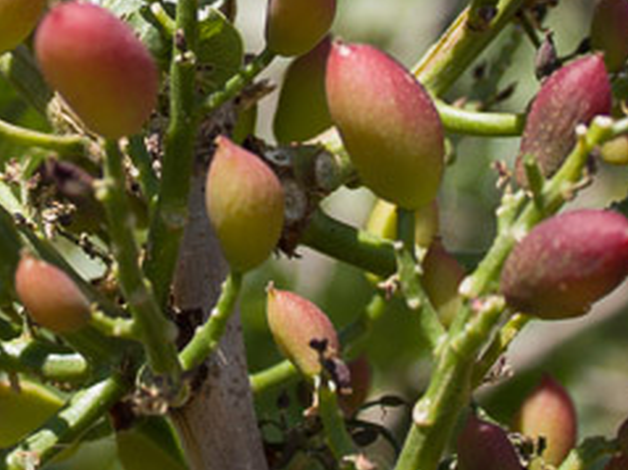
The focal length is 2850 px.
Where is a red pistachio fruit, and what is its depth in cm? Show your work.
Position in the image: (387, 124)
Opposite edges: (345, 43), (426, 203)
Size in the image = sqrt((426 - 345)^2 + (203 - 43)^2) = 179 px
True size ≈ 2.2 cm
Depth = focal length * true size / size in the image = 2850 * 2.2 / 179 = 35.0 cm
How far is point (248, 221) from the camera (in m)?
0.343
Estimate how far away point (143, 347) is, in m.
0.353
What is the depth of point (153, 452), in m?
0.377
